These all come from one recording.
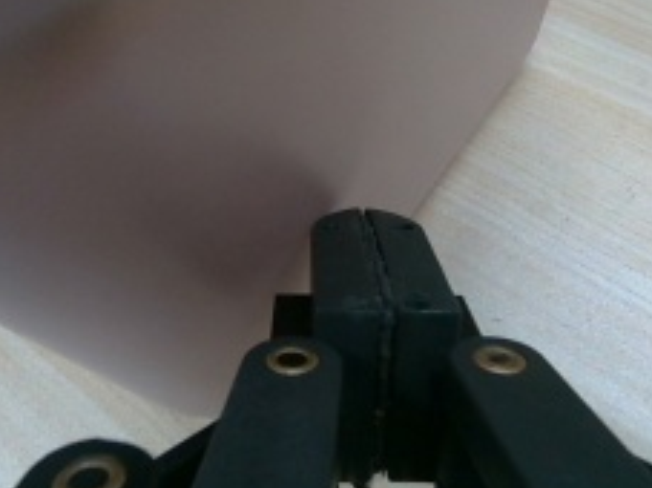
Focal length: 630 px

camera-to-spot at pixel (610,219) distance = 16 cm
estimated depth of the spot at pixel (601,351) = 15 cm
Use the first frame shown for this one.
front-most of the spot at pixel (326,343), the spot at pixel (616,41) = the spot at pixel (326,343)
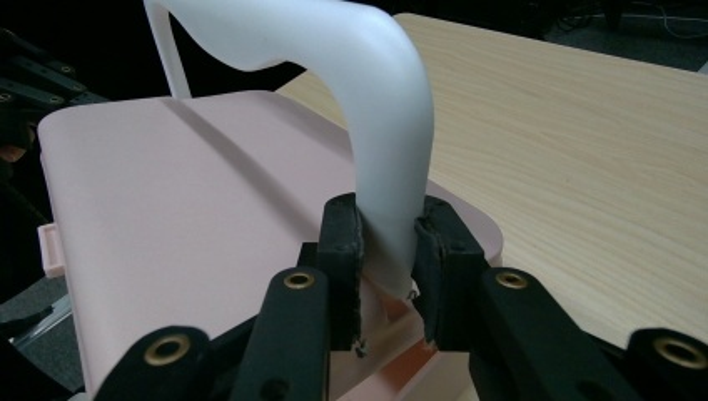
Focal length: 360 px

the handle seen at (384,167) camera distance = 8 cm
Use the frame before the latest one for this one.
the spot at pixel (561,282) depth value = 16 cm
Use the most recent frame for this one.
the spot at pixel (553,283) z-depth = 29 cm
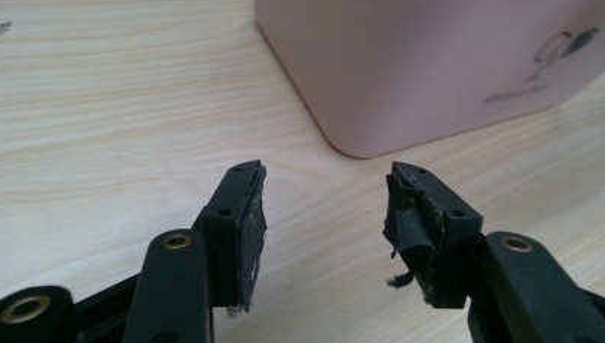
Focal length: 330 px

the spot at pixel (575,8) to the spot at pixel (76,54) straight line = 24 cm
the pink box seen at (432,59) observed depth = 12 cm
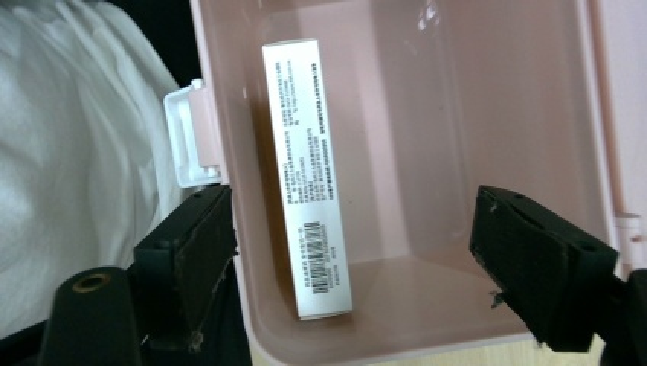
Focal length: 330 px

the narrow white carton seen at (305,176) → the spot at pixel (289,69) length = 5 cm
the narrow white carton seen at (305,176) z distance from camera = 17 cm
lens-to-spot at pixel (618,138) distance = 14 cm
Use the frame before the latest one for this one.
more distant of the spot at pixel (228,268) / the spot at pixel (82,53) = the spot at pixel (82,53)
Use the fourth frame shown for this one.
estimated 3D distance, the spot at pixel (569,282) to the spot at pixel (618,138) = 12 cm
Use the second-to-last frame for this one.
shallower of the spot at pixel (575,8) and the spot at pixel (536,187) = the spot at pixel (575,8)
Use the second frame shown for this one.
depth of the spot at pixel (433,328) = 8 cm
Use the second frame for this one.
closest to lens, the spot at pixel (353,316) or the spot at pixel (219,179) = the spot at pixel (353,316)
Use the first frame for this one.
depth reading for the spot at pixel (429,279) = 9 cm
